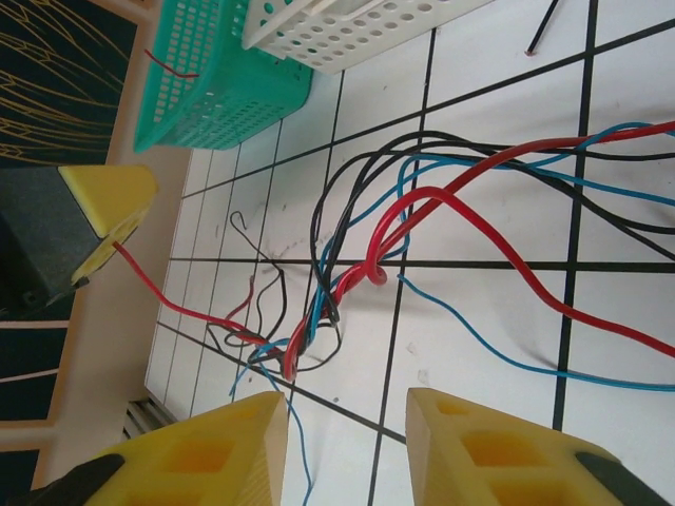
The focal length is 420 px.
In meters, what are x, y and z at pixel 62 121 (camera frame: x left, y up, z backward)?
(0.427, 0.211, -0.642)

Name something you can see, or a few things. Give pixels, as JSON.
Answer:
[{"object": "knot", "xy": [359, 274]}]

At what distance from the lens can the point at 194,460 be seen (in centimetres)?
7.1

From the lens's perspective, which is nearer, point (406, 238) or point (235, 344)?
point (406, 238)

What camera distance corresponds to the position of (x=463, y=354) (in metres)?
0.212

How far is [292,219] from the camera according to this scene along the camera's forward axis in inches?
14.81

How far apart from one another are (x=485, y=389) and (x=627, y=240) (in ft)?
0.295

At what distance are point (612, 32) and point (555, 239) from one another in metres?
0.096

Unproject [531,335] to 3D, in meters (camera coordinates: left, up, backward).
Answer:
(-0.087, -0.035, -0.187)

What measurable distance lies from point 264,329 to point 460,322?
0.689ft

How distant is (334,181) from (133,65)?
0.573 metres

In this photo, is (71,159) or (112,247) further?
(71,159)

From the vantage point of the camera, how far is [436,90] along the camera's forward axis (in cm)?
26.4

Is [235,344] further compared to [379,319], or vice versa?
[235,344]

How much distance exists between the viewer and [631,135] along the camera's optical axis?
0.541 ft

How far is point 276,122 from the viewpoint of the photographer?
441 millimetres

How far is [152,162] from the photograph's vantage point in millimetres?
711

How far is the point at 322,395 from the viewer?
29.6cm
